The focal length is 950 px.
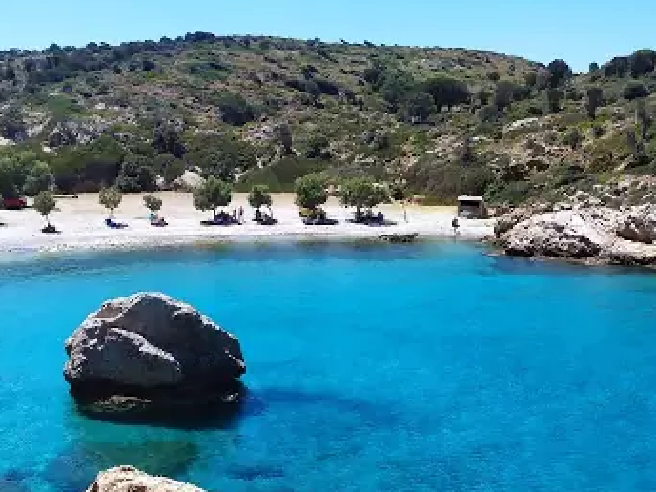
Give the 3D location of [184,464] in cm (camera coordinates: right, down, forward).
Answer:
(-381, 577, 2460)

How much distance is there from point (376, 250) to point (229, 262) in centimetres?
1021

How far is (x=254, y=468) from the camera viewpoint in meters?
24.7

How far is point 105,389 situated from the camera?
2916 centimetres

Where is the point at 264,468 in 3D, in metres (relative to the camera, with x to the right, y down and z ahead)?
(-1.69, 5.87, 24.69)

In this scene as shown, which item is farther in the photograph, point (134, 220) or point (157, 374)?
point (134, 220)

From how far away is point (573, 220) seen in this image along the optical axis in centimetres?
6153

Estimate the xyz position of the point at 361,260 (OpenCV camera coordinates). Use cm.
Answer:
(204, 91, 5922)

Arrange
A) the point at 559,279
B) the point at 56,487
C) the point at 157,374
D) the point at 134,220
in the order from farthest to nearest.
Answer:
the point at 134,220 → the point at 559,279 → the point at 157,374 → the point at 56,487

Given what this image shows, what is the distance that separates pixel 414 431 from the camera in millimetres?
28179

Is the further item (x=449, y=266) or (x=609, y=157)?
(x=609, y=157)

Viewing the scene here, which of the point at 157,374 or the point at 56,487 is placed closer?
the point at 56,487

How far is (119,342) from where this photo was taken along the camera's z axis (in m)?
28.8

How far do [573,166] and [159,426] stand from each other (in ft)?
195

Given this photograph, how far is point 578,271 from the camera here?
5551 cm

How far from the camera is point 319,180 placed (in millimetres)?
77383

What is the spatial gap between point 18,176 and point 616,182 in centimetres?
4708

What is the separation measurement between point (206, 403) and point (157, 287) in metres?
21.0

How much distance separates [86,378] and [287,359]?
916 cm

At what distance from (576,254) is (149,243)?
27.8m

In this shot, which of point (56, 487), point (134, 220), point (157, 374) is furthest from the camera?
point (134, 220)

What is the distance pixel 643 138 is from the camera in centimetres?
8115

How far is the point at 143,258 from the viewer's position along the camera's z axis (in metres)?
59.4
